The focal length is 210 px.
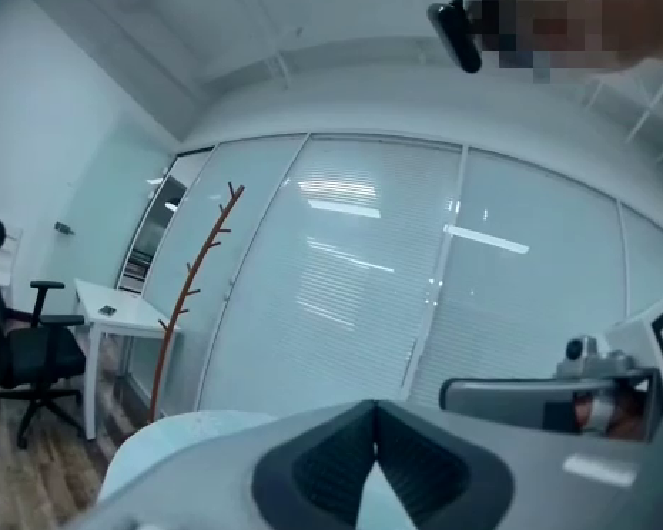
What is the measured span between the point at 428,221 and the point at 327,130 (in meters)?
1.036

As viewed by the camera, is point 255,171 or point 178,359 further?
point 255,171

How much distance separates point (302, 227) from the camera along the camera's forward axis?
127.6 centimetres

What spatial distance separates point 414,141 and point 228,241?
137.9 cm

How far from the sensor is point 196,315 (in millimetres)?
1330

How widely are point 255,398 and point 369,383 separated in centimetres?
62.8

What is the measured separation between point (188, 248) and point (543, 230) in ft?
7.725

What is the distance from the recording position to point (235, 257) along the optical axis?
4.479 ft

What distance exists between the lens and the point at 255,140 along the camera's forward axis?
1.815 m

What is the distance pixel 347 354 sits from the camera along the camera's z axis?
0.943 metres

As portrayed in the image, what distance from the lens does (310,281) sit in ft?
3.734

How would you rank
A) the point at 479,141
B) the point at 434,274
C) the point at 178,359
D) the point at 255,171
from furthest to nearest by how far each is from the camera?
the point at 255,171, the point at 178,359, the point at 479,141, the point at 434,274

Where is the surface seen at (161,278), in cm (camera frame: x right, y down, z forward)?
(-143.0, 7.2, 161.3)

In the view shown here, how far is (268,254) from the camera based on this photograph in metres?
1.289

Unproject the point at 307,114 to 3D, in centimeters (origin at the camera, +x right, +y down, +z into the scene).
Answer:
(-22.8, -126.1, 167.0)

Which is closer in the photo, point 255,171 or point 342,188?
point 342,188

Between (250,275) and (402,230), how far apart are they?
91.0 cm

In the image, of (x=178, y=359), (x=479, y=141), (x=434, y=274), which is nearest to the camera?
(x=434, y=274)

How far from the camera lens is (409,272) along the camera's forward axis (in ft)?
3.237

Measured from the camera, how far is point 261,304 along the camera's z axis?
3.892ft

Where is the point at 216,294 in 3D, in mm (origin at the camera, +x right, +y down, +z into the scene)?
(-747, 171, 1322)

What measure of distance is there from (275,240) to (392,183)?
0.764 metres

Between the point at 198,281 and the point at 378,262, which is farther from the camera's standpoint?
the point at 198,281
